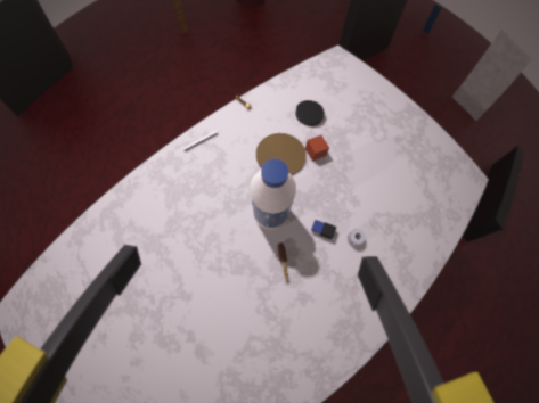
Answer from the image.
Question: my fingertips and the gear, less than 30 inches apart?
Answer: Yes.

Question: Which direction and how far sideways to align the fingertips with the plug located at (283, 258)? Give it in inches. Tell me briefly.
Answer: From here, 1.2 inches to the right.

Question: Say whether the arm needs to shift left or right to align with the spot at pixel (304, 171). Answer in a sentence.
Answer: I'm going with right.

Question: Exercise: find the lateral displacement from the fingertips to the cap located at (309, 113). Give it in inches. Tell me briefly.
Answer: Should be 3.3 inches to the right.

Question: Please report the distance between the fingertips and the driver bit. Give it in inches. Answer in a sentence.
Answer: The fingertips are 15.2 inches from the driver bit.

